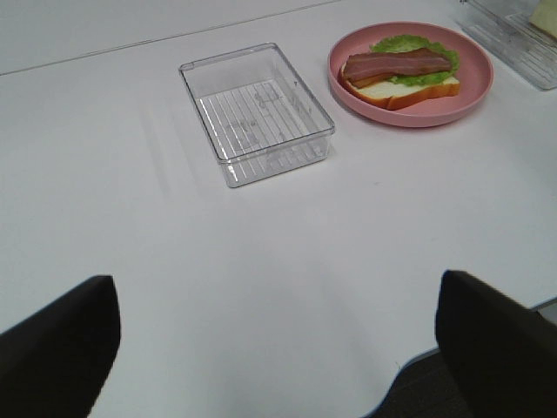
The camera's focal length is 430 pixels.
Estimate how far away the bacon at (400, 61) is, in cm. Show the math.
Real size: about 13.3 cm
Opposite edges: (344, 72), (442, 54)
Size in the image = sqrt((442 - 344)^2 + (72 - 54)^2) = 100 px
Depth = focal length * real size / size in the image = 430 * 13.3 / 100 = 57.2 cm
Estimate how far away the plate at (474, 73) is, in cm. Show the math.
Real size: about 20.6 cm
Opposite edges: (328, 74), (493, 74)
Size in the image = 493 - 328 = 165 px
Depth = focal length * real size / size in the image = 430 * 20.6 / 165 = 53.7 cm
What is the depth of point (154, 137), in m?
0.537
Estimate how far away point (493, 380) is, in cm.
9.5
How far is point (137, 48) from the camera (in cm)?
67.1
